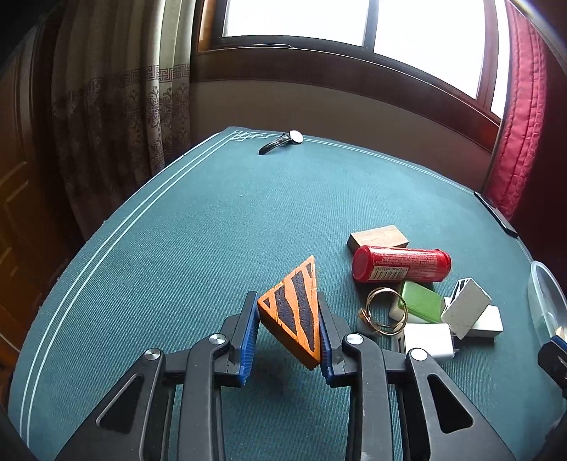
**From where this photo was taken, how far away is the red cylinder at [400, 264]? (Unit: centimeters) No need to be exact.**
around 15 cm

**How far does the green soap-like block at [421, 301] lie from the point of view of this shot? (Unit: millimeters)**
around 135 mm

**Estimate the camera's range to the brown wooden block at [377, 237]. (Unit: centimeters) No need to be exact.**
around 19 cm

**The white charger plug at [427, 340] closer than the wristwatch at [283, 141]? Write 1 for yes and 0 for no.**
1

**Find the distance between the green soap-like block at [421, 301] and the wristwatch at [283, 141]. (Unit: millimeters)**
around 336 mm

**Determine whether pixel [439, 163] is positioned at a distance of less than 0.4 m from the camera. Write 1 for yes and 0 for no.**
0

